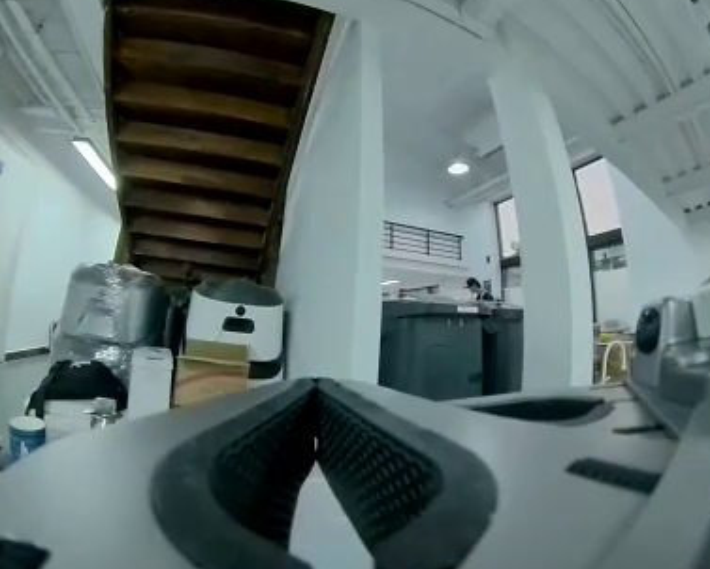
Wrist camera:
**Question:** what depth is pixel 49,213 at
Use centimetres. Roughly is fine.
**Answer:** It's about 203 cm away.

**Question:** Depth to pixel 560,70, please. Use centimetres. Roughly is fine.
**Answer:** Estimated at 143 cm.

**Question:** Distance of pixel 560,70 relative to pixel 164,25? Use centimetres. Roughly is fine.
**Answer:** About 252 cm apart.

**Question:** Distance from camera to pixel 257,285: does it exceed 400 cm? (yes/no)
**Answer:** no

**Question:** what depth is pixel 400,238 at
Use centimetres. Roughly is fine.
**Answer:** Depth: 661 cm.

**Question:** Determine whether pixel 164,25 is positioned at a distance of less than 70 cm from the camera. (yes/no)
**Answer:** no

